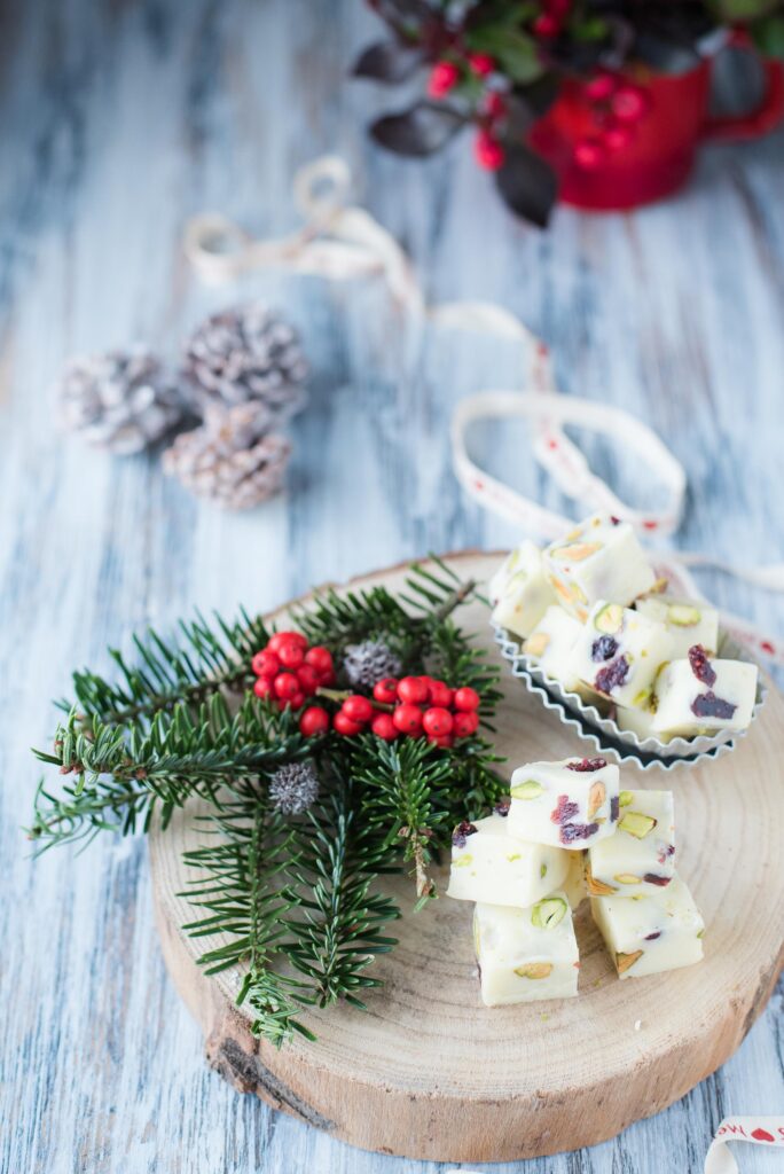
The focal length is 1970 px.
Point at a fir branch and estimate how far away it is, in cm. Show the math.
Location: (339, 902)
Edge pixels: (335, 1001), (346, 783)
Size in pixels = sqrt((346 - 335)^2 + (1001 - 783)^2) = 218 px
True size: about 5.8 cm
Depth = focal length * true size / size in pixels = 1970 * 5.8 / 218 = 52.4 cm
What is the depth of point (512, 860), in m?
0.51
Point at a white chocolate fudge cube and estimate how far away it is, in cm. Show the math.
Location: (502, 865)
Edge pixels: (452, 854), (566, 877)
Size in pixels = sqrt((566 - 452)^2 + (877 - 854)^2) = 116 px
True size: about 3.0 cm
Depth = focal length * true size / size in pixels = 1970 * 3.0 / 116 = 50.9 cm
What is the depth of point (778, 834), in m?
0.55
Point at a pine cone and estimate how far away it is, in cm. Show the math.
Location: (230, 456)
Edge pixels: (163, 462), (290, 451)
Size in pixels = sqrt((290 - 163)^2 + (462 - 451)^2) = 127 px
True size: about 4.4 cm
Depth = focal length * true size / size in pixels = 1970 * 4.4 / 127 = 68.3 cm
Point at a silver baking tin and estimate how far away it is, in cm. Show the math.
Location: (609, 728)
Edge pixels: (503, 657), (734, 746)
Size in pixels = sqrt((734 - 503)^2 + (746 - 657)^2) = 248 px
True size: about 7.0 cm
Depth = focal length * true size / size in pixels = 1970 * 7.0 / 248 = 55.6 cm
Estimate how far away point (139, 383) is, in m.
0.70
